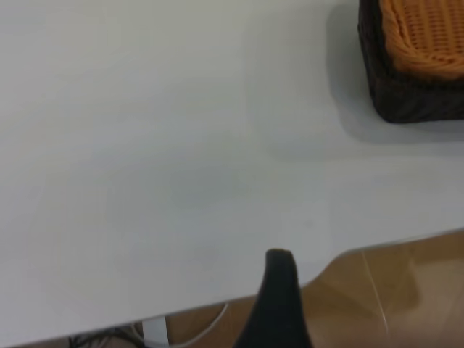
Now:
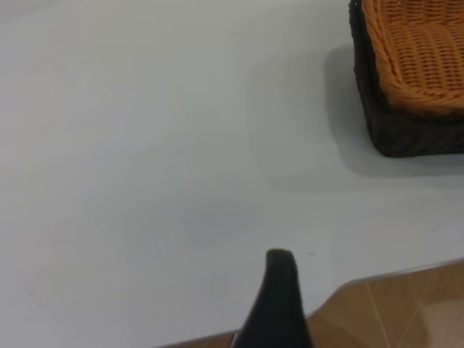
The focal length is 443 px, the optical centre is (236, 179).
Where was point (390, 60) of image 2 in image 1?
[398, 21]
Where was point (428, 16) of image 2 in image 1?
out of view
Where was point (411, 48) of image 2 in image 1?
[418, 6]
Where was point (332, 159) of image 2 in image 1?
[332, 125]
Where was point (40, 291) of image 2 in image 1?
[32, 258]
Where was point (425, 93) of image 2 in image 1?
[433, 58]
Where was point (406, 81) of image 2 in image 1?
[413, 43]
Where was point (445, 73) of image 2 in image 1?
[453, 34]
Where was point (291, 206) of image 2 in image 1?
[289, 173]
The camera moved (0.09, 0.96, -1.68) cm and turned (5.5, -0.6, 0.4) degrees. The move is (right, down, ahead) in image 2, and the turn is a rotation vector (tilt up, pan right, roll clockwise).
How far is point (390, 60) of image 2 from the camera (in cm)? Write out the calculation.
Match in image 1: (398, 21)
Lens distortion: small
Without the rotation = (398, 21) rotated by (-5.5, 0.6, -0.4) degrees = (398, 66)
Parallax in x = 398 - 390 = 8 px, too small to triangulate
Depth by eye ≈ 42.2 cm
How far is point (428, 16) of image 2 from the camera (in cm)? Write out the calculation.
Match in image 1: out of view, so can't triangulate
Depth by eye ≈ 54.2 cm
